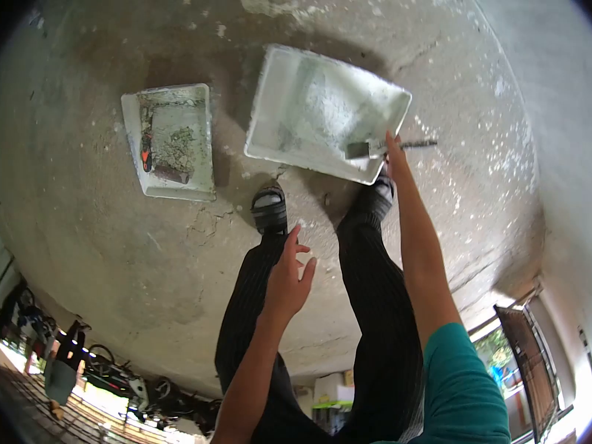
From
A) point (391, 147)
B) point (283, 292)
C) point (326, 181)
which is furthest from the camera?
point (326, 181)

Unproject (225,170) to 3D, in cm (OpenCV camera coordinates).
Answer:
(-20.9, -15.1, 63.8)

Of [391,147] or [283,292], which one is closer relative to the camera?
[283,292]

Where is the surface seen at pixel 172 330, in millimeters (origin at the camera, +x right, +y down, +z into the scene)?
(-902, 777, 1338)

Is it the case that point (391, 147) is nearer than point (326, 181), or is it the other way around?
point (391, 147)

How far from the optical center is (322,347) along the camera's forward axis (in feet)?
4.514

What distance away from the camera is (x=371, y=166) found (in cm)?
59.1

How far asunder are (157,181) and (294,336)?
1137mm

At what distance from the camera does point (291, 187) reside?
0.667m

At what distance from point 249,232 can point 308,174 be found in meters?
0.289

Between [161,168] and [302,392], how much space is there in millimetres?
2669

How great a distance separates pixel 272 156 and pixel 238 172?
0.500ft

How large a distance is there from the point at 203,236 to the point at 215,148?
34.4 cm

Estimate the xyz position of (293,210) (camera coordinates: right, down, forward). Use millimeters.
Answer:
(-8, -35, 712)

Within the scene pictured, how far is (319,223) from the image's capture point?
0.748m

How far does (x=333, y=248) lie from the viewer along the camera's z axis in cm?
82.0

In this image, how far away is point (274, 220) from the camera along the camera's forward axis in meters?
0.676

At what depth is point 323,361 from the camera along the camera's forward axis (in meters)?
1.546

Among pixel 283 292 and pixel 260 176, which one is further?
pixel 260 176

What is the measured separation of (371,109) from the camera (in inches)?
19.35

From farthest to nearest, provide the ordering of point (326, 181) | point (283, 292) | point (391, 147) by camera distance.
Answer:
point (326, 181) > point (391, 147) > point (283, 292)

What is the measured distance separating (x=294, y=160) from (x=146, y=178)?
1.623 ft

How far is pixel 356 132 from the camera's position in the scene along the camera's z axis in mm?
533
